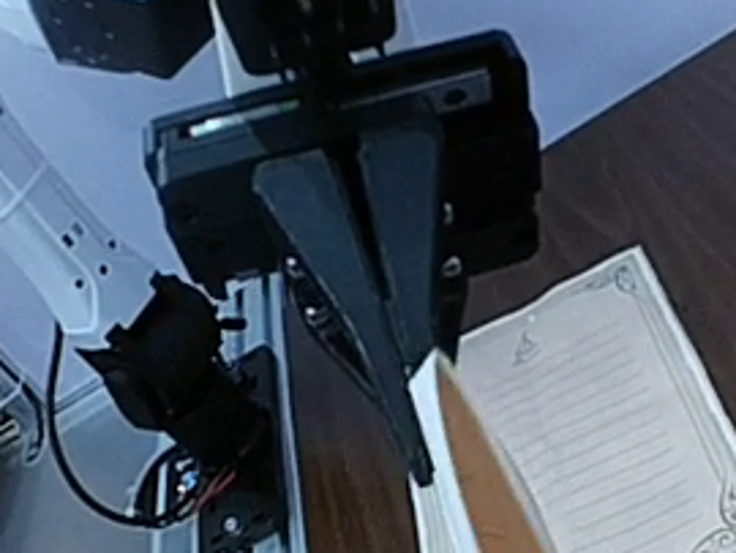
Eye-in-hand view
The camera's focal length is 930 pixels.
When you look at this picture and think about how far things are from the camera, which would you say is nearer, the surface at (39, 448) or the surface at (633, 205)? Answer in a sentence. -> Comparing the surface at (39, 448) with the surface at (633, 205), the nearer to the camera is the surface at (633, 205).
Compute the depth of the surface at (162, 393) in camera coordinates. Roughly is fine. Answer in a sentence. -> The surface at (162, 393) lies at roughly 59 cm from the camera.
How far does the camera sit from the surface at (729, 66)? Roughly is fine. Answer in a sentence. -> The range from the camera to the surface at (729, 66) is 68 cm.
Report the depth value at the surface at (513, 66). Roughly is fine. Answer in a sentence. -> The depth of the surface at (513, 66) is 23 cm.
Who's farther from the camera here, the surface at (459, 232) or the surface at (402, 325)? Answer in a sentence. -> Ranking the surface at (459, 232) and the surface at (402, 325) by depth, the farther comes out as the surface at (459, 232).
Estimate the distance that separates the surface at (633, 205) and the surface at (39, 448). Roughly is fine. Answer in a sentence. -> The segment joining the surface at (633, 205) and the surface at (39, 448) has a length of 59 cm.
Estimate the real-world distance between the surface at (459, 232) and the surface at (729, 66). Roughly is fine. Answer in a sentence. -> distance from the surface at (459, 232) to the surface at (729, 66) is roughly 52 cm
